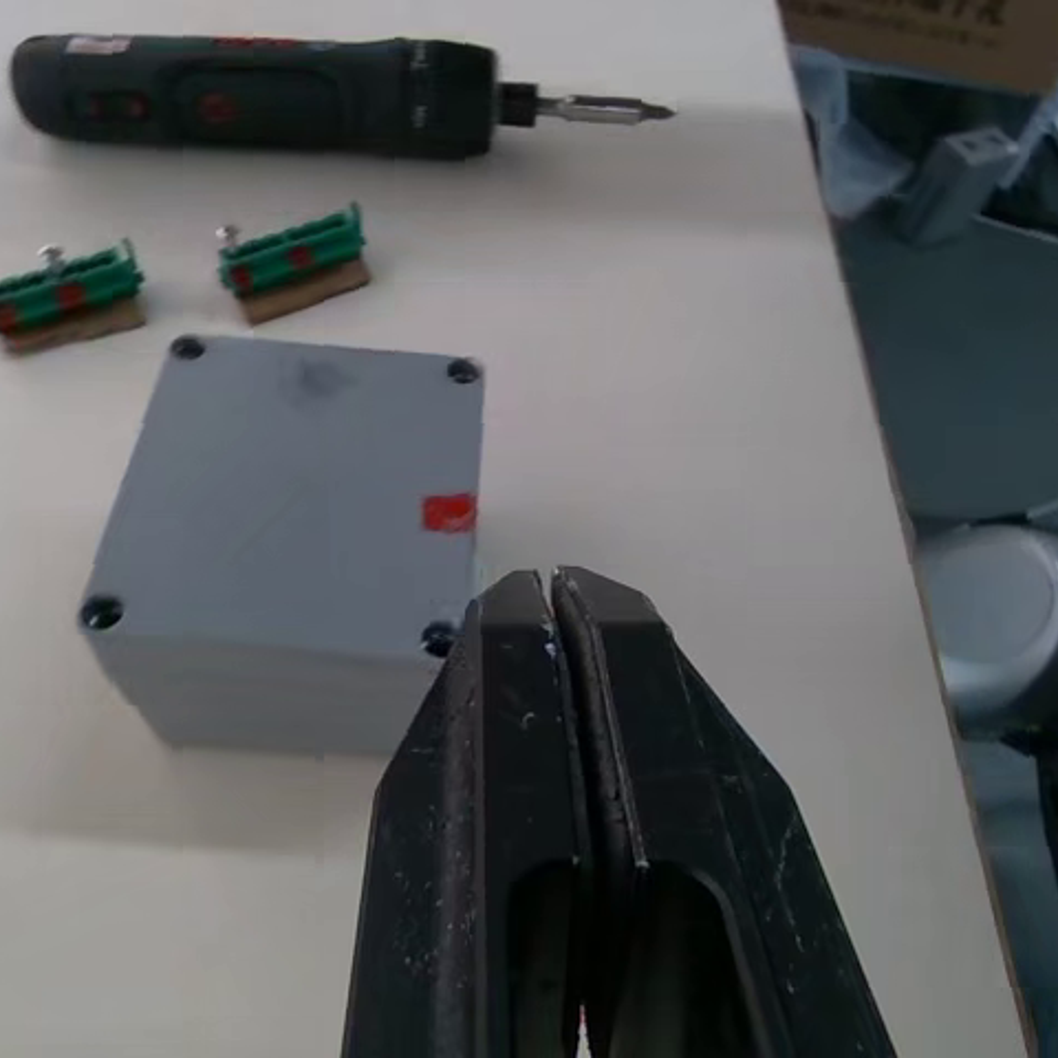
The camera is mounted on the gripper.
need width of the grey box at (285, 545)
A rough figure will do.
roughly 7 centimeters
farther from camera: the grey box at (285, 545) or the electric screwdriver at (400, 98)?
the electric screwdriver
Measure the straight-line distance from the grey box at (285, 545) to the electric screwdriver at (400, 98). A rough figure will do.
roughly 20 centimeters
